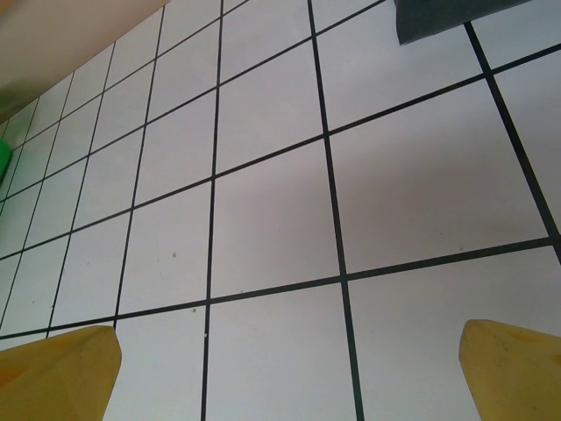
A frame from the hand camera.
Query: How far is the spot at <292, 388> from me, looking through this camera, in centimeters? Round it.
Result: around 19 cm
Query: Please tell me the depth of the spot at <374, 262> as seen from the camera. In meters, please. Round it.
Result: around 0.19 m
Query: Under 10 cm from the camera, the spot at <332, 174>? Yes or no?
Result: no
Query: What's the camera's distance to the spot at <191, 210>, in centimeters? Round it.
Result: around 28 cm
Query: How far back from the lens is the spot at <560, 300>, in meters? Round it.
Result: around 0.14 m
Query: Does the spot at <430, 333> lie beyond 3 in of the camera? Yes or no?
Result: yes
